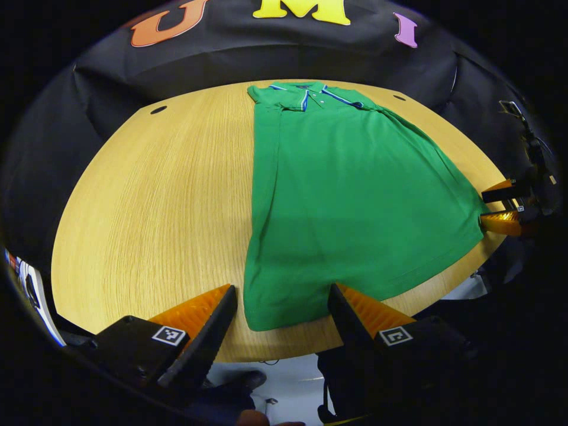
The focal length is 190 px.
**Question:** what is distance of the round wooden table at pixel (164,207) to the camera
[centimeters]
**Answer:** ~17.5 centimeters.

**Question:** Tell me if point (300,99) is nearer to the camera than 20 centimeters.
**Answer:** No.

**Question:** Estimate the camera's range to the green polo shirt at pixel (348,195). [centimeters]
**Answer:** ~18.0 centimeters.

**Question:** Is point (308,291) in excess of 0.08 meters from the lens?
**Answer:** Yes.

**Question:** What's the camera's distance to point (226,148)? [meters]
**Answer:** ~0.232 meters.

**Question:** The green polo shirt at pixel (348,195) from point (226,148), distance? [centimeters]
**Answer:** ~16.9 centimeters.

